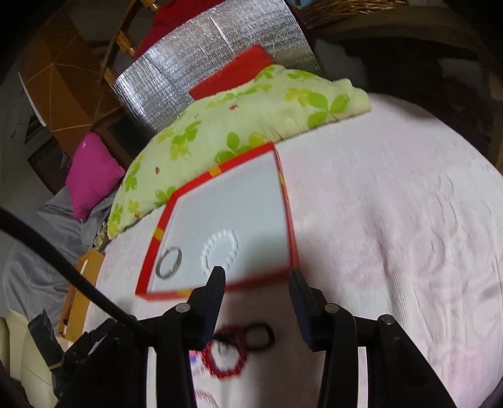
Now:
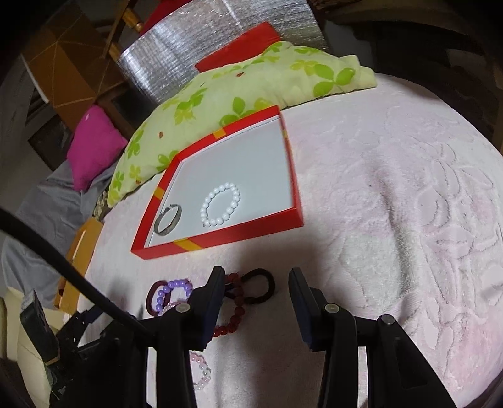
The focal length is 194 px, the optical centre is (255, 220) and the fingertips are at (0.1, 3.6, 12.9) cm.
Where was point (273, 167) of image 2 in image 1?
[269, 213]
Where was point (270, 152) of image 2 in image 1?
[266, 195]
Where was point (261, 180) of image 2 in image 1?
[258, 228]
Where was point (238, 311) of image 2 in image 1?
[240, 357]
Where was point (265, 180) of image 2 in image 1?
[262, 228]
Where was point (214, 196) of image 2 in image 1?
[213, 243]
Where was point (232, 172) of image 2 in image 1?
[229, 214]
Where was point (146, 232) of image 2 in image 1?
[148, 275]
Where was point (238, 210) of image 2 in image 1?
[237, 260]
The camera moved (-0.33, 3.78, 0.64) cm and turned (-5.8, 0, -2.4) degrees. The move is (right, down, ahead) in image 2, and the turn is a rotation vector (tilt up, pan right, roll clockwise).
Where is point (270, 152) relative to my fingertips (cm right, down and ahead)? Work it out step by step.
In image 1: (266, 195)
Lens distortion: too large to triangulate
Depth ≈ 28.4 cm
Right of the camera ≈ 2.4 cm
Down from the camera ≈ -10.5 cm
Offset = (right, down, depth) − fingertips = (2.4, -10.5, 28.4) − (0.1, 3.6, 12.9) = (2.3, -14.1, 15.5) cm
Between the fingers? no
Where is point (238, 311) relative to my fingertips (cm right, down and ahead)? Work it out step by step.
In image 1: (240, 357)
Lens distortion: too large to triangulate
Depth ≈ 16.1 cm
Right of the camera ≈ -1.5 cm
Down from the camera ≈ 8.2 cm
Offset = (right, down, depth) − fingertips = (-1.5, 8.2, 16.1) − (0.1, 3.6, 12.9) = (-1.6, 4.6, 3.2) cm
Between the fingers? no
